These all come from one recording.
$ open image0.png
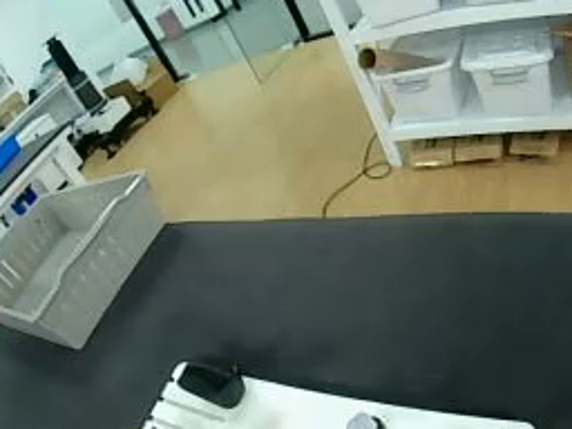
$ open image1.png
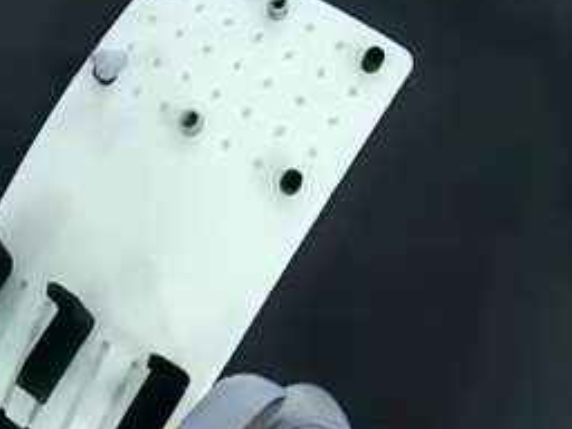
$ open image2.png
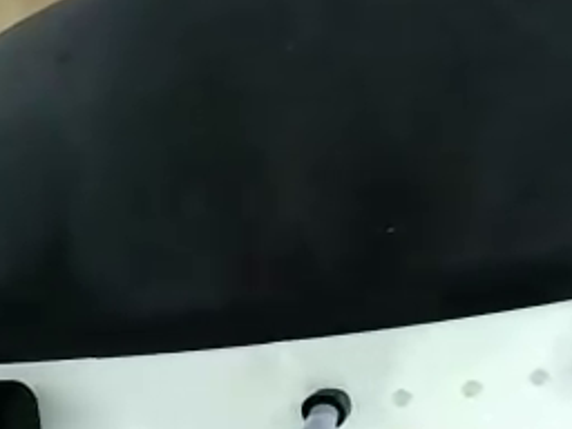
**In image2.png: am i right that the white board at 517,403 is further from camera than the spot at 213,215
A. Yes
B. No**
B

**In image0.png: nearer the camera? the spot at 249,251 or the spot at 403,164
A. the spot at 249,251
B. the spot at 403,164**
A

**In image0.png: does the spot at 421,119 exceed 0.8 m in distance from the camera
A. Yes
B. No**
A

